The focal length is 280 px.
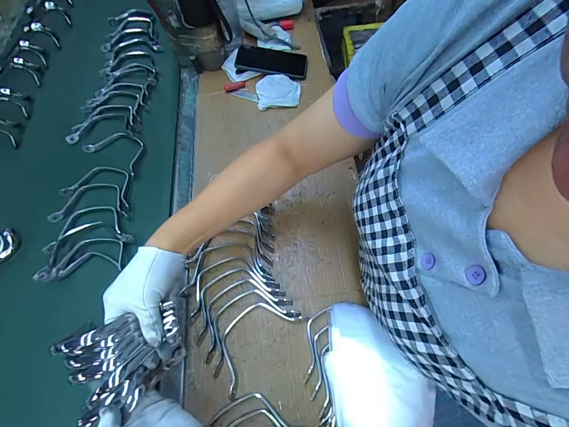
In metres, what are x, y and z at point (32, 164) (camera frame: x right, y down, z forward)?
(-0.567, -0.110, 0.640)

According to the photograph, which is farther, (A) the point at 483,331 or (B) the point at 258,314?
(B) the point at 258,314

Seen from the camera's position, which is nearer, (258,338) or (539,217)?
(539,217)

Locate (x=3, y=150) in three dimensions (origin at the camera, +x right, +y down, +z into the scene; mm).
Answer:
(-624, -140, 631)

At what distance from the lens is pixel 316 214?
1.669 ft

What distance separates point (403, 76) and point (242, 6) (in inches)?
26.06

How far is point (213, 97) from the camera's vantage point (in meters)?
0.648

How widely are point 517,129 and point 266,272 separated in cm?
36.1

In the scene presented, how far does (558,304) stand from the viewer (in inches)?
5.75

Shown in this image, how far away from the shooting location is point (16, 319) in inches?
17.06

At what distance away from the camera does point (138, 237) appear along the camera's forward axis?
50.2 centimetres

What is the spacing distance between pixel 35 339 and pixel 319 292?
0.425 metres

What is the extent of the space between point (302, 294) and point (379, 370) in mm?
146

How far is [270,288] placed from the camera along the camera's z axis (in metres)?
0.438

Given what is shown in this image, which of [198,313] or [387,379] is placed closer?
[387,379]

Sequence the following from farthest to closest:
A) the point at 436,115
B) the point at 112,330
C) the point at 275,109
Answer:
the point at 275,109 > the point at 112,330 > the point at 436,115

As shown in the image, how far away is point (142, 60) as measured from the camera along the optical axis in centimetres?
72.0

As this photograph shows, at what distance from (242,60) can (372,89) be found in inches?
19.59

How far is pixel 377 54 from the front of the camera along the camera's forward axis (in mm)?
251

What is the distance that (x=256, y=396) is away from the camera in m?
0.383

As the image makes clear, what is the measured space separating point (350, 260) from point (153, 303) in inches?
11.69

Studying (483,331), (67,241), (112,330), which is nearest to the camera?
(483,331)

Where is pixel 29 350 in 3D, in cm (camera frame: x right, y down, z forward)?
(-36.9, 19.8, 41.1)
